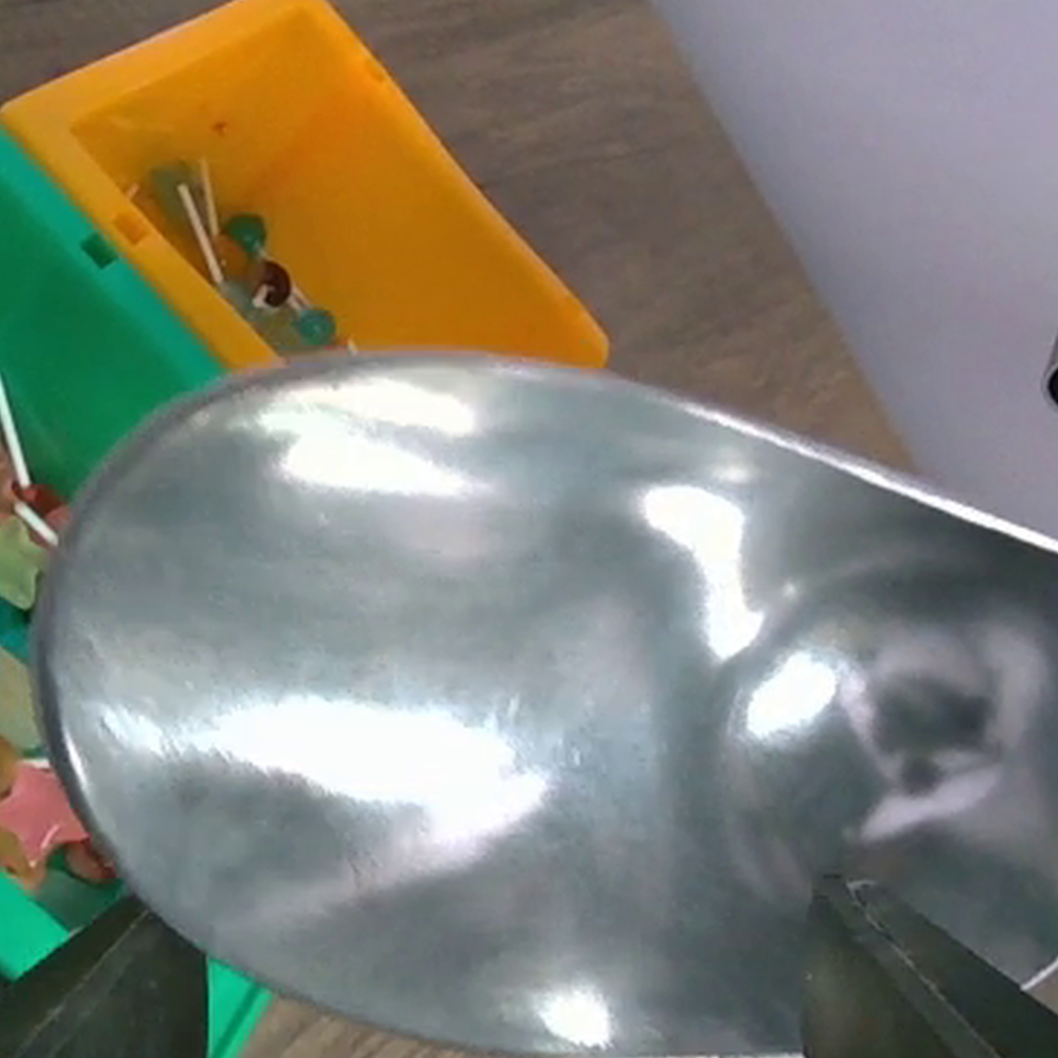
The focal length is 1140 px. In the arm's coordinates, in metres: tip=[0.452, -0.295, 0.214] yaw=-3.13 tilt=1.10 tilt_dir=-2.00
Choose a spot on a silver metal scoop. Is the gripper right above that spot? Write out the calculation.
Silver metal scoop: at (482, 688)
Going straight down, the gripper lands at: (484, 958)
Offset right in the picture ≈ -0.009 m
Offset up in the picture ≈ 0.020 m
Picture right, in the arm's axes = (cos(yaw), sin(yaw)) = (cos(-3.13), sin(-3.13)) = (-1.000, -0.012)
Picture up, in the arm's axes = (-sin(yaw), cos(yaw)) = (0.012, -1.000)
Move = offset right × picture right + offset up × picture up = -0.009 × (-1.000, -0.012) + 0.020 × (0.012, -1.000) = (0.009, -0.020) m
Target = tip + move = (0.452, -0.295) + (0.009, -0.020) = (0.461, -0.315) m
Length of the move = √(0.009² + (-0.020)²) = 0.022 m
Lined up (within 0.02 m)? 0.022 ≥ 0.02, so no
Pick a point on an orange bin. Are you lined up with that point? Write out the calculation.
Orange bin: at (259, 88)
Going straight down, the gripper lands at: (484, 958)
Offset right in the picture ≈ 0.027 m (as if seen from straight overhead; perspective puts the point's pixel left of the landing spot)
Offset up in the picture ≈ 0.261 m
Picture right, in the arm's axes = (cos(yaw), sin(yaw)) = (cos(-3.13), sin(-3.13)) = (-1.000, -0.012)
Picture up, in the arm's axes = (-sin(yaw), cos(yaw)) = (0.012, -1.000)
Move = offset right × picture right + offset up × picture up = 0.027 × (-1.000, -0.012) + 0.261 × (0.012, -1.000) = (-0.024, -0.261) m
Target = tip + move = (0.452, -0.295) + (-0.024, -0.261) = (0.428, -0.556) m
Length of the move = √((-0.024)² + (-0.261)²) = 0.262 m
Lined up (within 0.02 m)? 0.262 ≥ 0.02, so no
